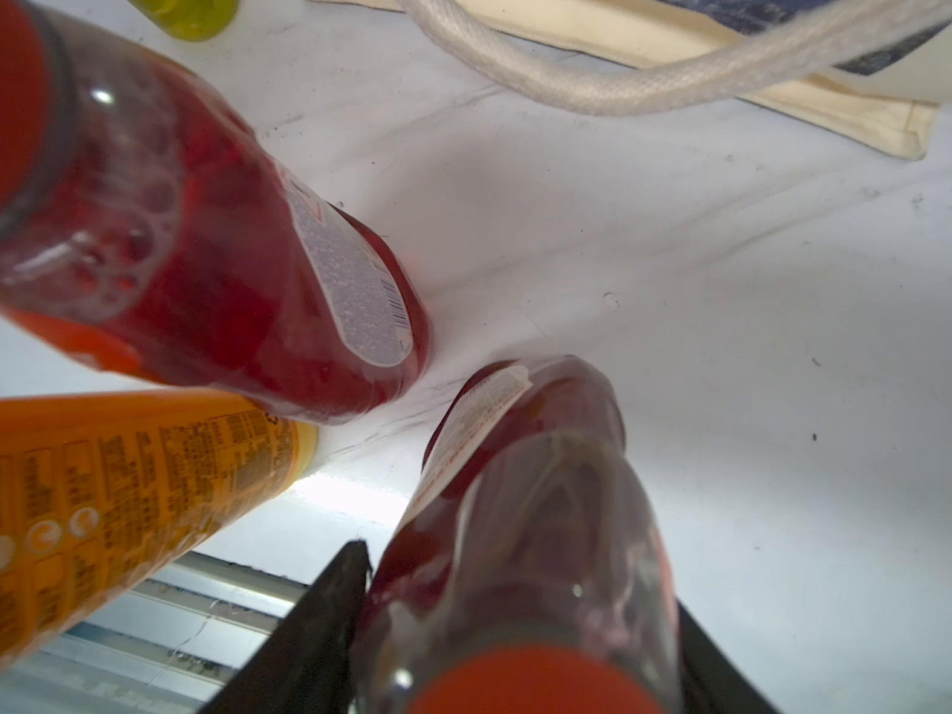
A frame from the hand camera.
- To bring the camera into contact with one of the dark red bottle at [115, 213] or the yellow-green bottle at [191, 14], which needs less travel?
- the dark red bottle
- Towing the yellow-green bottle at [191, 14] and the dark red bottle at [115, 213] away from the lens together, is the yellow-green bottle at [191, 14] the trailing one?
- no
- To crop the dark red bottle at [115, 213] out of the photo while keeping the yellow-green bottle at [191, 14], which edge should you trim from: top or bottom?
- bottom
